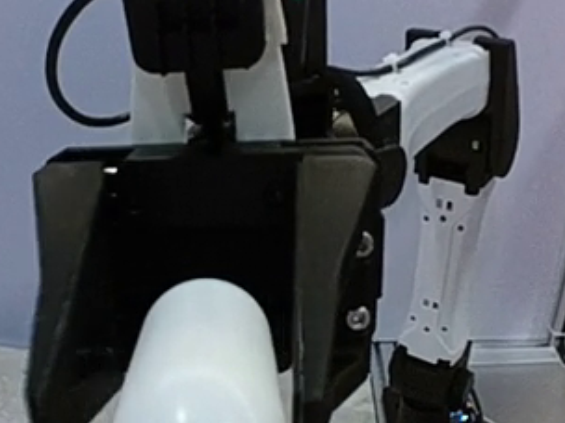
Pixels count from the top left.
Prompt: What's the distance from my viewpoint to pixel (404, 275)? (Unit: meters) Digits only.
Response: 0.874

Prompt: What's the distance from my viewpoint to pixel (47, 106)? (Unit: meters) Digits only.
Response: 0.786

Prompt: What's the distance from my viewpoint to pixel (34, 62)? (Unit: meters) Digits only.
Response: 0.766

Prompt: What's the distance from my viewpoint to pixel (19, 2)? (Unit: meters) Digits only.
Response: 0.738

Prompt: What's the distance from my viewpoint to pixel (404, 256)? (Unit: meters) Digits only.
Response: 0.864

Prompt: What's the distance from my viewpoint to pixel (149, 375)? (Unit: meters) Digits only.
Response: 0.091

